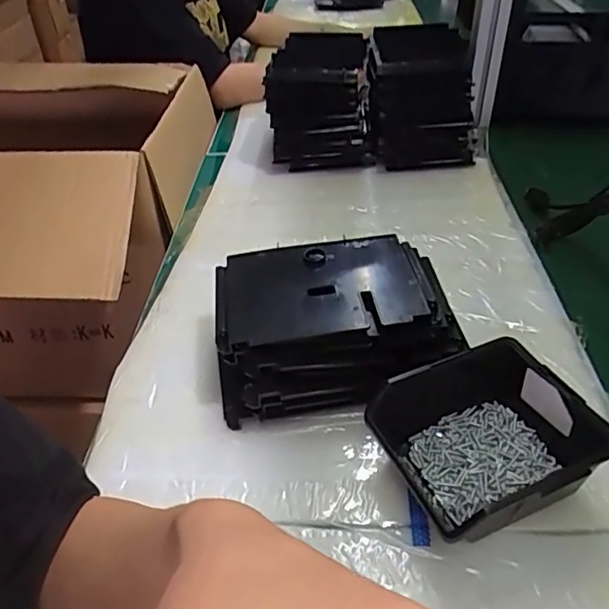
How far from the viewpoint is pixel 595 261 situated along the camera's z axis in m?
0.656

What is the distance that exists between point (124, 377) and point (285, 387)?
0.170 metres

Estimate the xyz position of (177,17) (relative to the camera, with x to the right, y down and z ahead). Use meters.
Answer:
(-0.226, -0.511, 1.022)

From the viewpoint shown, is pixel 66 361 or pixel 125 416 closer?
pixel 125 416

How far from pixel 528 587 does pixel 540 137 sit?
0.806m

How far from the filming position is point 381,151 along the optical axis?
814 millimetres

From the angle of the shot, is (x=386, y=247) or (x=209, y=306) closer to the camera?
(x=386, y=247)

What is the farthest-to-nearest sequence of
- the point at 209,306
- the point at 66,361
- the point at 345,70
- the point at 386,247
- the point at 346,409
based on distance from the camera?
1. the point at 66,361
2. the point at 345,70
3. the point at 209,306
4. the point at 386,247
5. the point at 346,409

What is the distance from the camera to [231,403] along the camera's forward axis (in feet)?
1.579

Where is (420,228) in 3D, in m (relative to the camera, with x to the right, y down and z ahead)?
(0.140, -0.092, 0.693)

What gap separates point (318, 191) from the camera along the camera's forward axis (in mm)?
780

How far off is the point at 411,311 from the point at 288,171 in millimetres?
448

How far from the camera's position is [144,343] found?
56.9 cm

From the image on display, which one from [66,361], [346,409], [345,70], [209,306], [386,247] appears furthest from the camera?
[66,361]

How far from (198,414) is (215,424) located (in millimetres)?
21

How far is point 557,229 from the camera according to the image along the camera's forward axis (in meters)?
0.662

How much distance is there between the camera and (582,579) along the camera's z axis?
0.363 metres

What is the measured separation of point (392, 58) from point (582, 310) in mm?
443

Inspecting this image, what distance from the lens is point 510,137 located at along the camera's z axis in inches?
39.66

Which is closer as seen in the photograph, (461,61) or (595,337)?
(595,337)

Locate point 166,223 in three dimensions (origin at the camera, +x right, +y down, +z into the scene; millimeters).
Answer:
(-179, -105, 746)

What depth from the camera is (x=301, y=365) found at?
459 mm

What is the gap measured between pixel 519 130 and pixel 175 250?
639 mm
